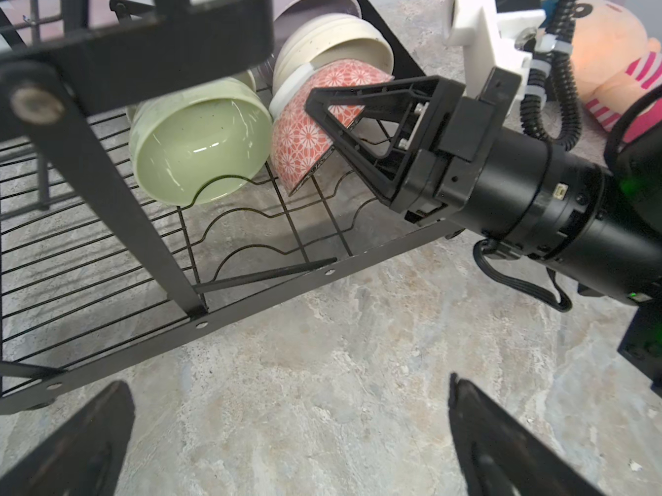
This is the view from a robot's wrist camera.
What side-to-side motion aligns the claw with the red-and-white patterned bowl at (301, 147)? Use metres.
0.006 meters right
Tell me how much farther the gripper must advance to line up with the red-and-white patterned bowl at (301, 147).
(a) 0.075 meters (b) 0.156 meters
(b)
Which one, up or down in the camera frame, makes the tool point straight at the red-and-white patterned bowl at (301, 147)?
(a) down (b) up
(b)
